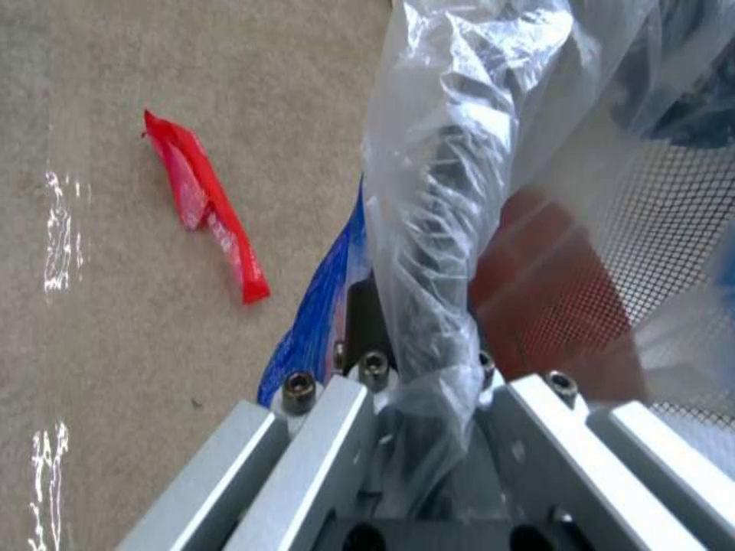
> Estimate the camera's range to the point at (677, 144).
The camera is 155 mm from the point at (677, 144).
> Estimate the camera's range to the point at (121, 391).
The camera is 381 mm from the point at (121, 391).
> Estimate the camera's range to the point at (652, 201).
The camera is 173 mm from the point at (652, 201).
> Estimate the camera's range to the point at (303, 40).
The camera is 708 mm from the point at (303, 40).
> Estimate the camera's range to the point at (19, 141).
The camera is 428 mm from the point at (19, 141).
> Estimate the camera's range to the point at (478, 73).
The camera is 100 mm from the point at (478, 73).
